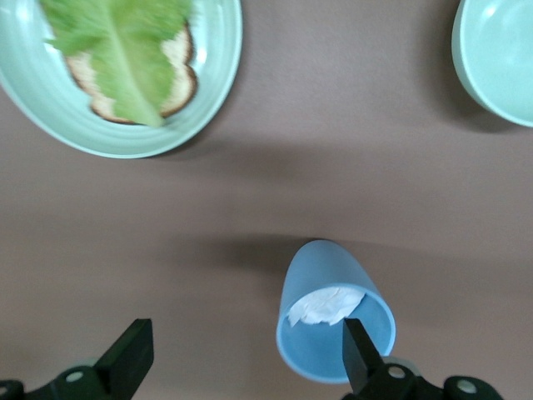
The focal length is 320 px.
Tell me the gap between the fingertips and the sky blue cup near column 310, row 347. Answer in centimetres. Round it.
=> The gap is 11 cm.
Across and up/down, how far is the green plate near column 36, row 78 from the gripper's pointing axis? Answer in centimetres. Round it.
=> The gripper should go 18 cm left and 16 cm up.
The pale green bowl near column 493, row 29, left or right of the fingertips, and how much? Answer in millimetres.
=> 176 mm right.
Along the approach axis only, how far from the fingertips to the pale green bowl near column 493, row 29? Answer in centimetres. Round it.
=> Approximately 9 cm.
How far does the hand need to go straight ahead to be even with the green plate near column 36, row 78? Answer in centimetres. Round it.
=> The green plate near column 36, row 78 is 11 cm ahead.
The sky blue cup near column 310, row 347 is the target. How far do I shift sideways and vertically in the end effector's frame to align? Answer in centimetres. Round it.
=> Shift 4 cm right and 6 cm down.
